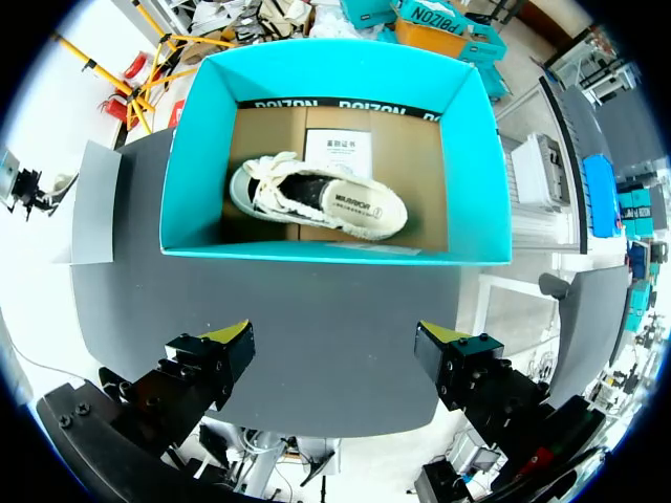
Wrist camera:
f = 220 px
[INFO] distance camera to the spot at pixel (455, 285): 349 mm.
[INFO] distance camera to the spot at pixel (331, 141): 345 mm.
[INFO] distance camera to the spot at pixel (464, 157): 278 mm.
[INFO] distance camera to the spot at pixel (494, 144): 205 mm.
